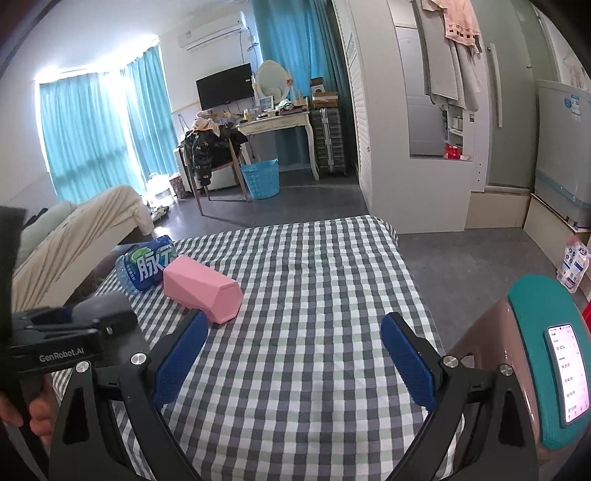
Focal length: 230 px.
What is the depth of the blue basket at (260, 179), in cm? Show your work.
Physical size: about 31.2 cm
Edges: (245, 183), (279, 177)
Size in pixels = sqrt((279 - 245)^2 + (183 - 177)^2) = 35 px
Distance from the camera = focal length * physical size / size in pixels = 230 * 31.2 / 35 = 205.0 cm
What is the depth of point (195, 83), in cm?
207.3
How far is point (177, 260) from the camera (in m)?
0.272
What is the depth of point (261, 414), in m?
0.158
